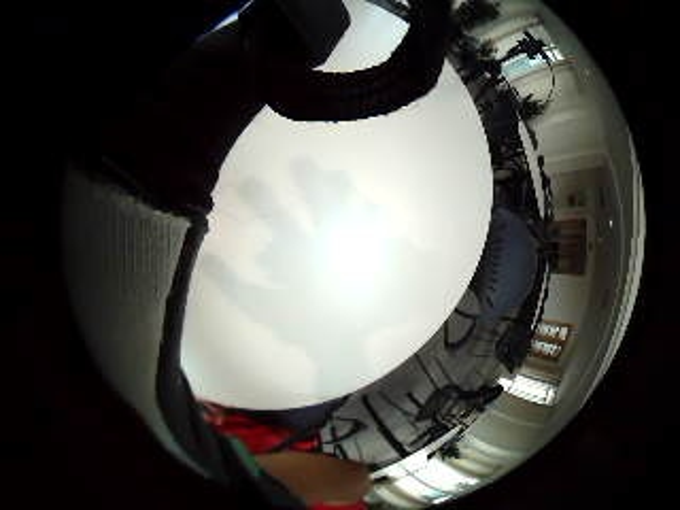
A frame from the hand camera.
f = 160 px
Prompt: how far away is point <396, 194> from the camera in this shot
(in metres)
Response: I'd estimate 0.205 metres.

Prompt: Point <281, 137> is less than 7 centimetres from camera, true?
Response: no

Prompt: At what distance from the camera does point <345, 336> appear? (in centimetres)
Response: Close to 18.3 centimetres.

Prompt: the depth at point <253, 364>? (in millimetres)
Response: Depth: 146 millimetres.

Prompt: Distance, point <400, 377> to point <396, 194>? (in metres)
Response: Somewhere around 2.055 metres.

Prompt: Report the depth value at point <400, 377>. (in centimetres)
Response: About 141.9 centimetres.

